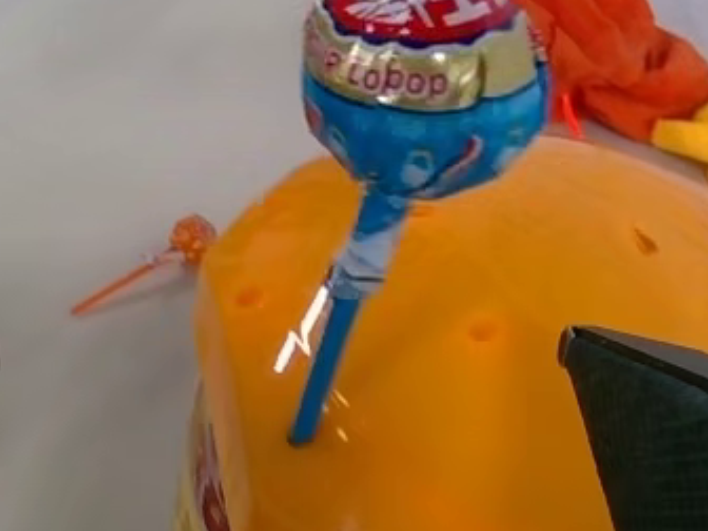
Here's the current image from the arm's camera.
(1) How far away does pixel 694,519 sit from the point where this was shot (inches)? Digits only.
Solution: 3
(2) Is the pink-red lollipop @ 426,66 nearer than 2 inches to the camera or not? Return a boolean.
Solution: false
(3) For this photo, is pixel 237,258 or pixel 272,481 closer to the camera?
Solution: pixel 272,481
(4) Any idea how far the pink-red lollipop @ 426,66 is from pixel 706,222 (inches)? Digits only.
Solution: 4
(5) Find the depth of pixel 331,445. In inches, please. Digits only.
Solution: 5
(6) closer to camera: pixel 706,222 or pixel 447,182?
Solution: pixel 447,182
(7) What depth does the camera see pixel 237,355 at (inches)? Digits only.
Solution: 6
